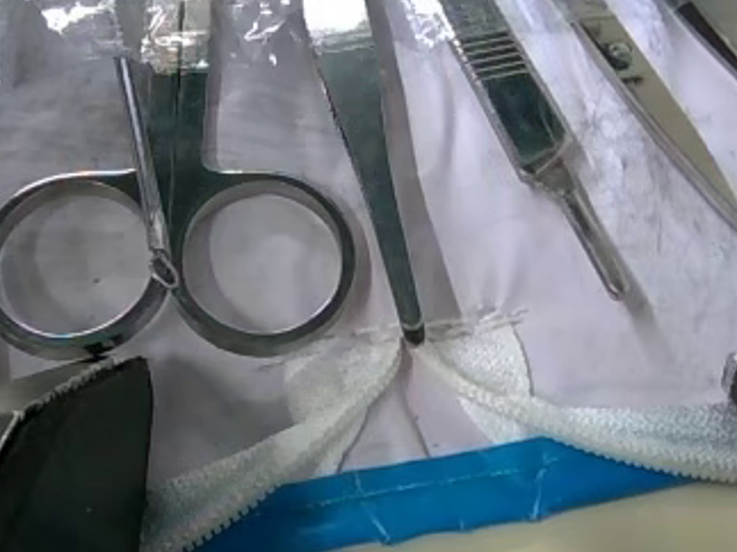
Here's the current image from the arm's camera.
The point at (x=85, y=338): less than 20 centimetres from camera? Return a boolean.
True

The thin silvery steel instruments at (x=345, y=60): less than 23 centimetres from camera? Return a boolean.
True

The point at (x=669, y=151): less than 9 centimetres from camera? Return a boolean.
False

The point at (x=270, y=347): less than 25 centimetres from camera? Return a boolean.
True

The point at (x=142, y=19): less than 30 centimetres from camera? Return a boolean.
True

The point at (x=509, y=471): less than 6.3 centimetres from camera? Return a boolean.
False

